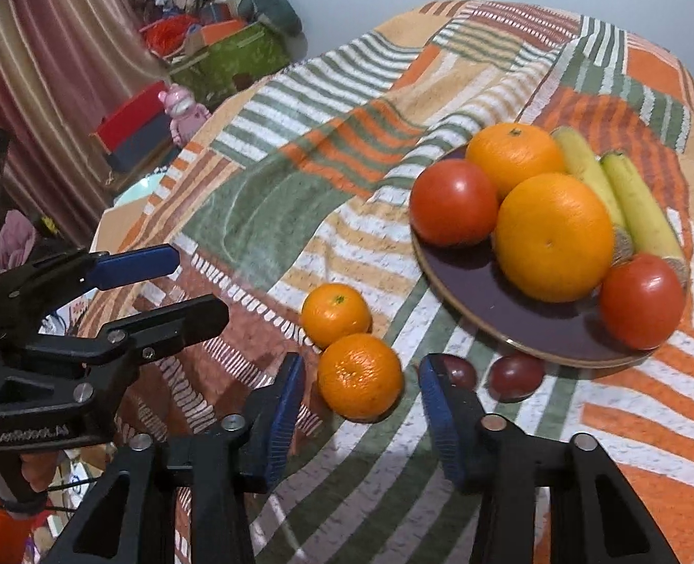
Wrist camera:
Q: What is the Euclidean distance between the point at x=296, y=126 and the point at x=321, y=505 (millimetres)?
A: About 325 mm.
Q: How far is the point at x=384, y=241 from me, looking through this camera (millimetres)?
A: Depth: 199 mm.
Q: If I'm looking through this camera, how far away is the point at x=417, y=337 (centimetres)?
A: Around 15.4 cm.
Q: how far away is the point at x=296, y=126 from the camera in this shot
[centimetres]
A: It's 30.5 cm away.
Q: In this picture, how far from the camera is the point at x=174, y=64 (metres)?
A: 1.090 m or so.
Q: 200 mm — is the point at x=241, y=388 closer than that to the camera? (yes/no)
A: Yes.
